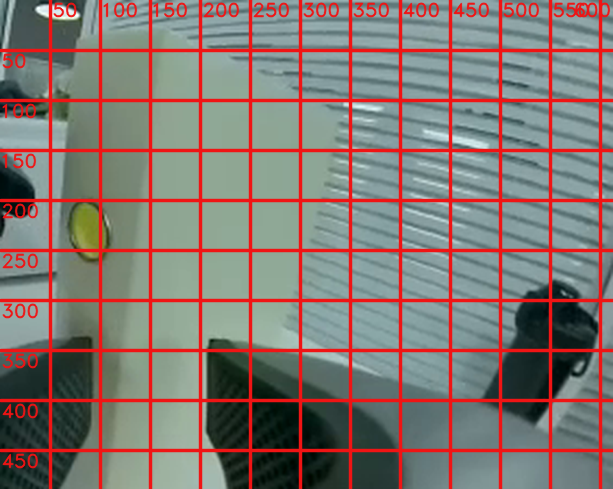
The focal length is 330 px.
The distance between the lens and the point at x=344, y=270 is 0.525 meters.
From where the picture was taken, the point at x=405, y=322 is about 0.501 meters away.
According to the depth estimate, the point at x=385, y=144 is 0.478 meters from the camera.
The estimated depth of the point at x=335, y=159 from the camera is 0.506 meters.
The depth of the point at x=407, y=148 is 0.468 meters.
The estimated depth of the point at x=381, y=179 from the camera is 0.487 meters.
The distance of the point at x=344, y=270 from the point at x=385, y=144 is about 0.189 meters.
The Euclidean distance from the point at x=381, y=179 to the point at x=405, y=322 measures 0.200 meters.
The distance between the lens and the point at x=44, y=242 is 0.376 meters.
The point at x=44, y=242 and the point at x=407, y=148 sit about 0.537 meters from each other.
